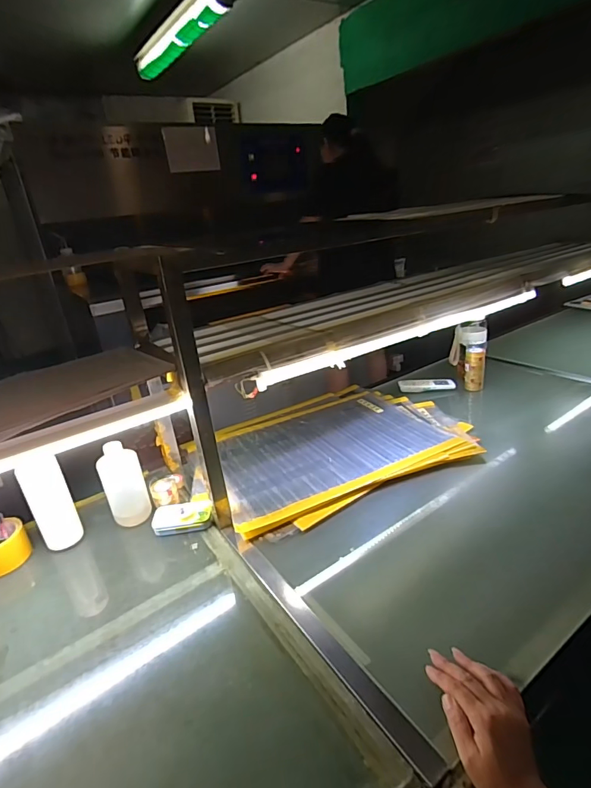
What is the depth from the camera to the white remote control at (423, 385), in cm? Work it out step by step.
Edge pixels: (398, 387), (456, 384)
Actual size parallel to the image plane ≈ 17.4 cm
Size in pixels = √((456 − 398)² + (387 − 384)²) = 58 px
Focal length ≈ 440 px
Depth = focal length × actual size / size in pixels = 440 × 17.4 / 58 = 132.0 cm
